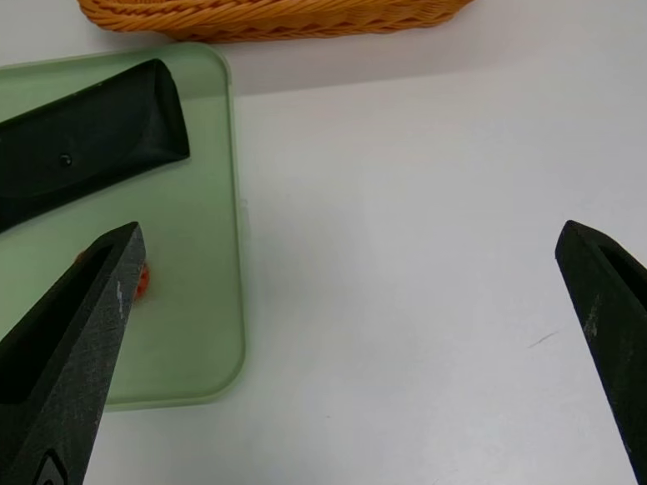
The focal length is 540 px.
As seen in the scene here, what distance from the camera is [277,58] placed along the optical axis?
1.401 feet

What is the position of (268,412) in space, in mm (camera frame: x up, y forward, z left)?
(-116, 363, 37)

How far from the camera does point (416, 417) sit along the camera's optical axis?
0.358 meters

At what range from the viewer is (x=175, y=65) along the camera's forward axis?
0.424m

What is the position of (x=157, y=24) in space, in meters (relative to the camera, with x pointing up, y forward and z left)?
(0.138, 0.342, 0.105)

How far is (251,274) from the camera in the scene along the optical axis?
1.265 ft

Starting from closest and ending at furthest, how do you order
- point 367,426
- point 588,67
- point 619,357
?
point 619,357
point 367,426
point 588,67

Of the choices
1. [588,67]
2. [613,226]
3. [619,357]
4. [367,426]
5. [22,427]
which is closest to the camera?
[22,427]

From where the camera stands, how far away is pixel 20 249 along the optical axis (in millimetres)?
396

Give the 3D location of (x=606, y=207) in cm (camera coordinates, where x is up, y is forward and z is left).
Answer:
(2.5, 38.7, -19.8)

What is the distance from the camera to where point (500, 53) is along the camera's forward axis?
42.0 centimetres

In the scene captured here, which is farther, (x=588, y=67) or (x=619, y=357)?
(x=588, y=67)

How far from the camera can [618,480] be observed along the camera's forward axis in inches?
13.55

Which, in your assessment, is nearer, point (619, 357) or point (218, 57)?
point (619, 357)

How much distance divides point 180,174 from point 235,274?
3.48 inches

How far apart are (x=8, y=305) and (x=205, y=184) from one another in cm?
17.0

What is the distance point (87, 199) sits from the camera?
0.403 meters

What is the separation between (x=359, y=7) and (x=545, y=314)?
0.244 meters

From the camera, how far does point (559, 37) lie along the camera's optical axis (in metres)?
0.422

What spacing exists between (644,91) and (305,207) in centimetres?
26.3

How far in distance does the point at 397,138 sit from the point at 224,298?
17.2 centimetres

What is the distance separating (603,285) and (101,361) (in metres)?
0.093
